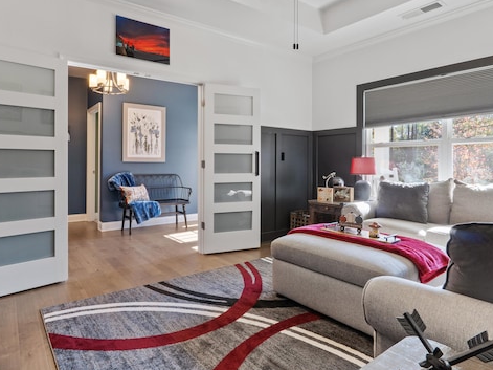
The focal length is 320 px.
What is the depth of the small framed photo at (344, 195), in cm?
416.0
